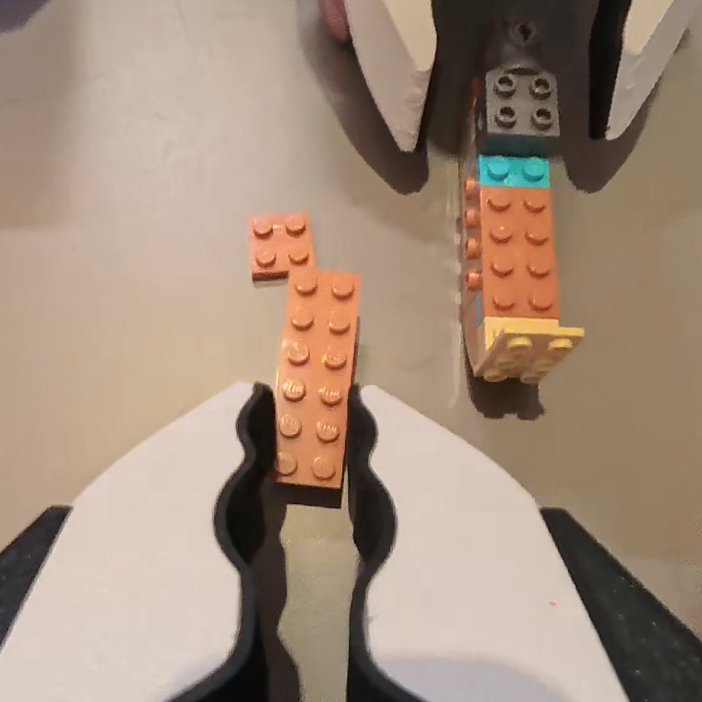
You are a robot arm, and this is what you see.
pixel (164, 654) depth from viewpoint - 7 centimeters.
depth order pixel (643, 528) vs pixel (474, 503) - farther - Pixel (643, 528).
pixel (323, 680) camera range - 13 centimeters.
line length pixel (164, 654) to pixel (643, 528) - 12 centimeters.
pixel (461, 400) z-depth - 16 centimeters.
depth reading for pixel (142, 336) - 16 centimeters.
pixel (296, 179) distance to camera - 18 centimeters.
